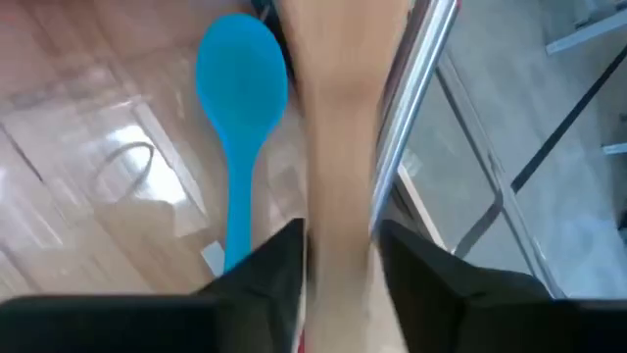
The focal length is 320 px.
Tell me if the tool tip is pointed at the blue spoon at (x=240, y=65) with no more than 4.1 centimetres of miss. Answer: no
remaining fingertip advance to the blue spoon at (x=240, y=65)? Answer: ~63 millimetres
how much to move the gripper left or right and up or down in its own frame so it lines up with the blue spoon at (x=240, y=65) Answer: left: 45 millimetres, up: 53 millimetres
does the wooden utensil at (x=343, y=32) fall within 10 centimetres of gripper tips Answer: yes
